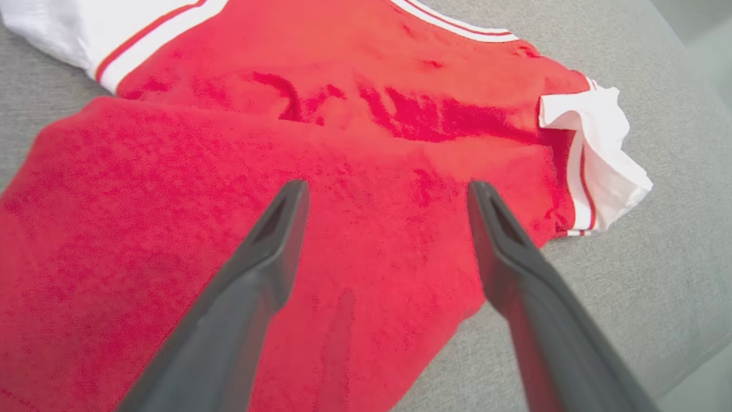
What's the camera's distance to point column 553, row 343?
0.065 m.

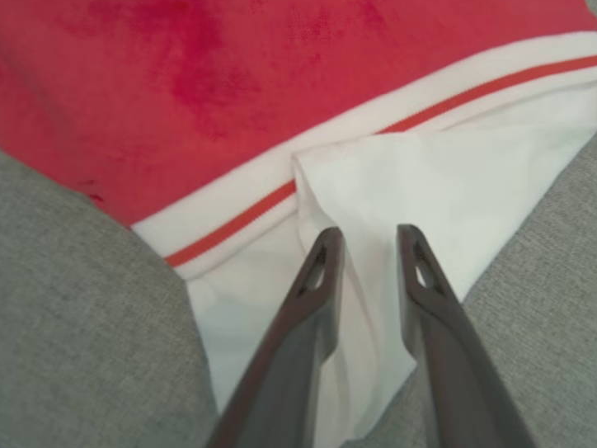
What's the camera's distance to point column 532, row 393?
0.122 m.

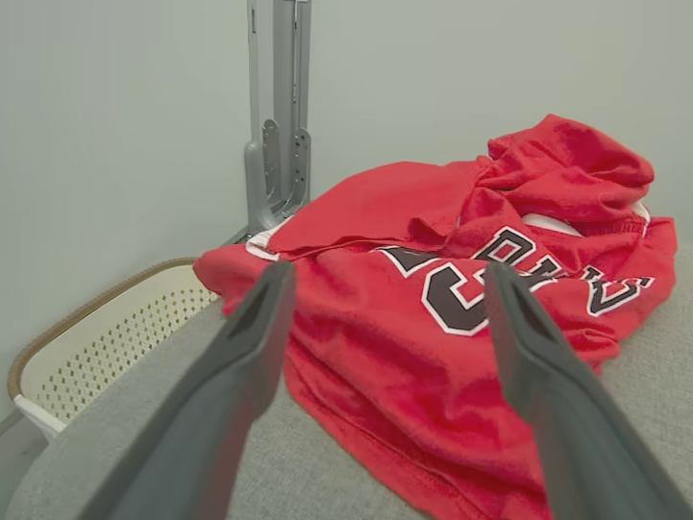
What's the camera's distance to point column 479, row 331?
0.261 m.

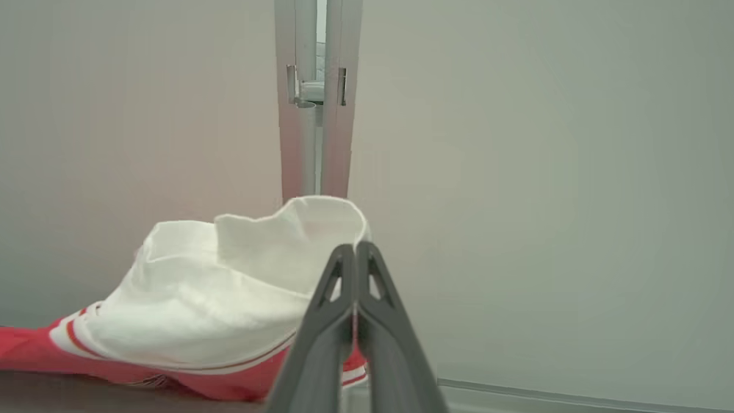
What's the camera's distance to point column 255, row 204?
0.416 m.

